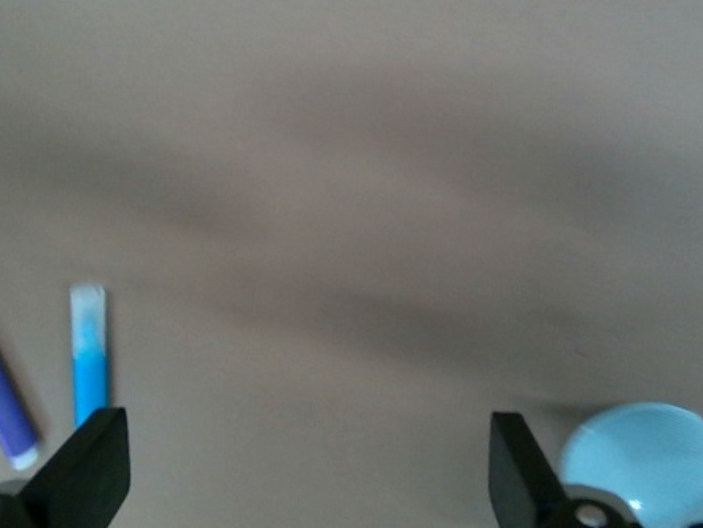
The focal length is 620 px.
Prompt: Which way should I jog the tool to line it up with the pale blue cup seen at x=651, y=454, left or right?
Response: Right, I think.

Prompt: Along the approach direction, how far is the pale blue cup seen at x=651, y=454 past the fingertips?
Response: Looks like 4.6 in.

